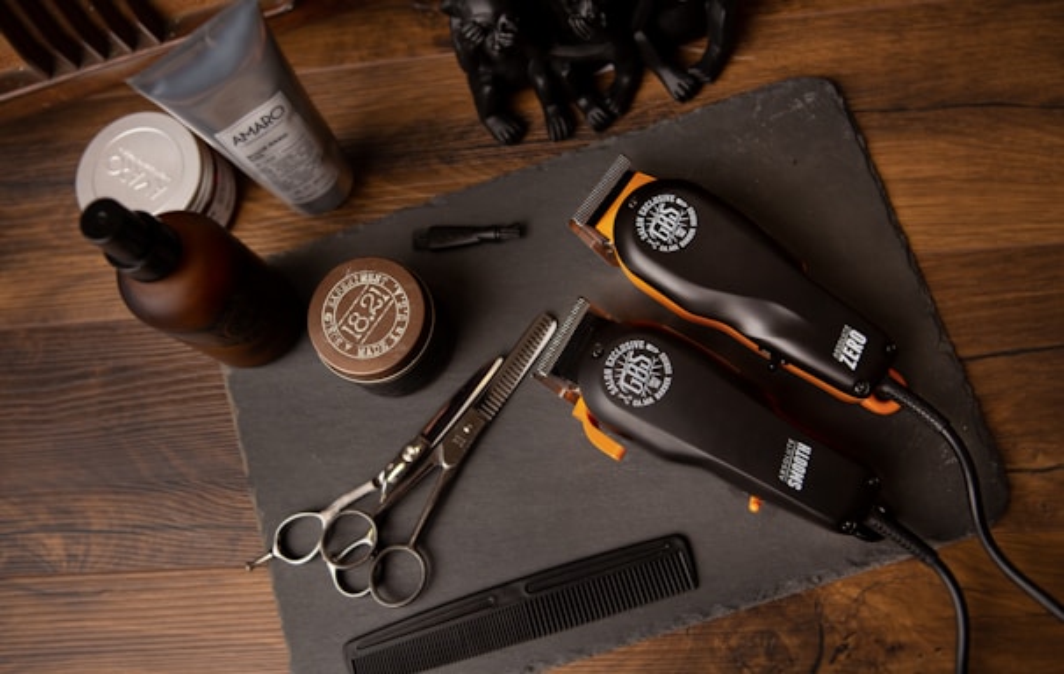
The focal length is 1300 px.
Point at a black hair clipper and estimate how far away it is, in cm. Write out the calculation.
Pixel: (697, 418)
Edges: (553, 341), (869, 509)
Size in pixels = √((869 − 553)² + (509 − 341)²) = 358 px
Actual size ≈ 15.7 cm
Depth = focal length × actual size / size in pixels = 1300 × 15.7 / 358 = 57.0 cm
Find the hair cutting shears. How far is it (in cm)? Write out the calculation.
Pixel: (395, 483)
Edges: (329, 571), (553, 322)
Size in pixels = √((553 − 329)² + (571 − 322)²) = 335 px
Actual size ≈ 16.3 cm
Depth = focal length × actual size / size in pixels = 1300 × 16.3 / 335 = 63.3 cm
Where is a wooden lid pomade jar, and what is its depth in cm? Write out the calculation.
Pixel: (376, 327)
Edges: (325, 276), (431, 378)
Size in pixels = √((431 − 325)² + (378 − 276)²) = 147 px
Actual size ≈ 6.8 cm
Depth = focal length × actual size / size in pixels = 1300 × 6.8 / 147 = 60.1 cm
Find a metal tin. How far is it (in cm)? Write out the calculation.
Pixel: (157, 169)
Edges: (83, 153), (236, 188)
Size in pixels = √((236 − 83)² + (188 − 153)²) = 157 px
Actual size ≈ 8.0 cm
Depth = focal length × actual size / size in pixels = 1300 × 8.0 / 157 = 66.2 cm
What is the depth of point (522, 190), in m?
0.66
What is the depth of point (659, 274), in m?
0.59
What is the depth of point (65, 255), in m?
0.69
